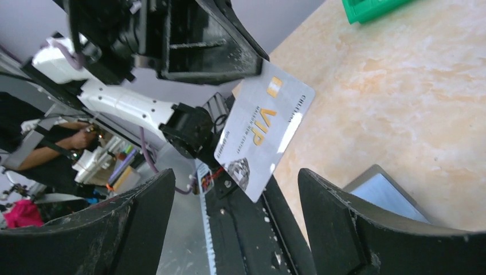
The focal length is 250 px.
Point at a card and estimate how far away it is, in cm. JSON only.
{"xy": [274, 98], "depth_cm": 15.5}
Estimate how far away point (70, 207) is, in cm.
264.0
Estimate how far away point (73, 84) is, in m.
0.464
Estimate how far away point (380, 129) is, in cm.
33.5
